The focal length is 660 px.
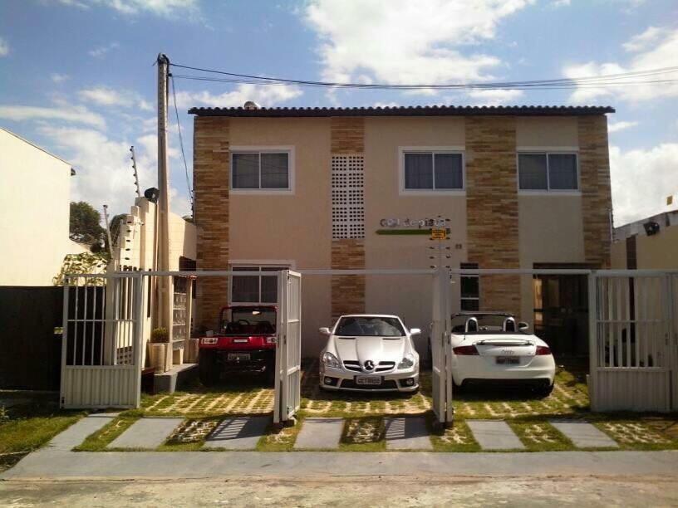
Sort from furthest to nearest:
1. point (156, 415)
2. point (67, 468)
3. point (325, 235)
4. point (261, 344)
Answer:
point (325, 235) > point (261, 344) > point (156, 415) > point (67, 468)

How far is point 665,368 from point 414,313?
261 inches

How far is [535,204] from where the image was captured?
1564 cm

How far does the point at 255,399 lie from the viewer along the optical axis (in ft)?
34.8

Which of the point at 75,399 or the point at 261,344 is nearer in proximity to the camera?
the point at 75,399

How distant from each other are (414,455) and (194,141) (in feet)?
35.0

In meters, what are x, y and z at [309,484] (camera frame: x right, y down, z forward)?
(-0.30, 2.32, 6.61)

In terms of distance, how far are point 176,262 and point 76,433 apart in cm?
574

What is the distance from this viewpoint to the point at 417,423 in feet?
29.1

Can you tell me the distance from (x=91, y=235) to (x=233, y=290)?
2492 cm

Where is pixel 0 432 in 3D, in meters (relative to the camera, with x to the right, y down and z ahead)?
(-4.35, 2.30, 8.45)

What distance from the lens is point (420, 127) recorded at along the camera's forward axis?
623 inches

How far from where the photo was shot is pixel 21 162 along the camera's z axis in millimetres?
12133

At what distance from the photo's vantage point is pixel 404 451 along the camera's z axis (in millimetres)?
7715

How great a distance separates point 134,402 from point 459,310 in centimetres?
814

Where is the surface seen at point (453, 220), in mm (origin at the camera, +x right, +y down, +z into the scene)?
(2695, -794, 15516)

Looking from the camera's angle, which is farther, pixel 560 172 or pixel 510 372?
pixel 560 172

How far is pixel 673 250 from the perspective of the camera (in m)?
12.6

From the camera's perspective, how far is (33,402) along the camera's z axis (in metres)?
9.96

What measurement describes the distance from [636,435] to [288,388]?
446 centimetres

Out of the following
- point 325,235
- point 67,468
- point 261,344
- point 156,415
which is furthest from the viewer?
point 325,235

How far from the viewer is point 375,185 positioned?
15.6 m

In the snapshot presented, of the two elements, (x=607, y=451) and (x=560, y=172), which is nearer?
(x=607, y=451)
